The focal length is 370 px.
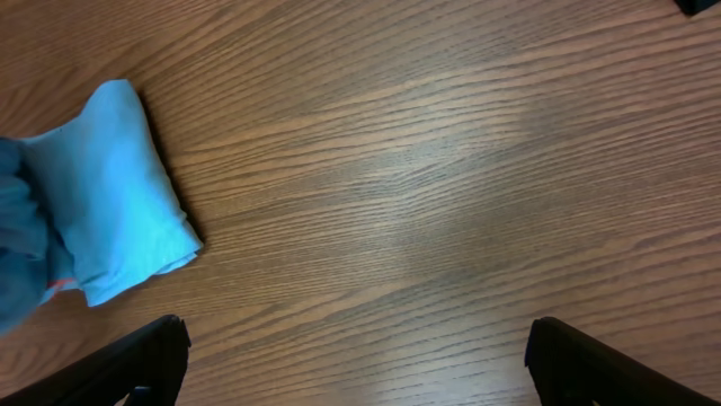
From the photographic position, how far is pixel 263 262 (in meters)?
0.34

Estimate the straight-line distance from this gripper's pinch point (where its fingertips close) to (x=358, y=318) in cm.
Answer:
23.7

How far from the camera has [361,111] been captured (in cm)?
31.8

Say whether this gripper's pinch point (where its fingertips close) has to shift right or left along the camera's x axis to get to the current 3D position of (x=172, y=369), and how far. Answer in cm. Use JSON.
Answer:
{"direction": "left", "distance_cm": 4.5}

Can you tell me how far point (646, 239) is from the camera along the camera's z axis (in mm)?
272

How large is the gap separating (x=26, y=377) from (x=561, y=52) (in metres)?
0.63

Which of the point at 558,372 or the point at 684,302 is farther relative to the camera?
the point at 684,302

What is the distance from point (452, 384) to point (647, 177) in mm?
222

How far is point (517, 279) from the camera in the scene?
293mm

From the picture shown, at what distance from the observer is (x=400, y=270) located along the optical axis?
12.34 inches

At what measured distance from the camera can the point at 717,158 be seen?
0.26 m

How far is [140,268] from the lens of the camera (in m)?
0.33

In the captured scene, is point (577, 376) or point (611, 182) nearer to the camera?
point (577, 376)

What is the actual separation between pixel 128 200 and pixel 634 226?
0.42 m

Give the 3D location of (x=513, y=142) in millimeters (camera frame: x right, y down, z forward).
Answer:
(125, -47, 291)

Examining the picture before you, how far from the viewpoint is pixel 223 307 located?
0.35 meters

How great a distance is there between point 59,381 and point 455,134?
0.29 metres

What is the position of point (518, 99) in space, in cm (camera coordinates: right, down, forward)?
(12.9, -8.1, 29.0)

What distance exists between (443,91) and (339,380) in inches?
10.53

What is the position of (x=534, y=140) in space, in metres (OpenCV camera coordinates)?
(0.140, -0.048, 0.288)

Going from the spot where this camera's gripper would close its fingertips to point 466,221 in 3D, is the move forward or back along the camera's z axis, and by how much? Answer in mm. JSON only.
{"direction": "forward", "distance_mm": 206}

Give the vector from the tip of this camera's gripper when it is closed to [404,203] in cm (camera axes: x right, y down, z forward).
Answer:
(4.1, -3.3, 21.6)

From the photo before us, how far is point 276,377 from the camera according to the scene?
341 mm

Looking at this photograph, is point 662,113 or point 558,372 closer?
point 558,372

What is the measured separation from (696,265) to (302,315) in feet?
1.02
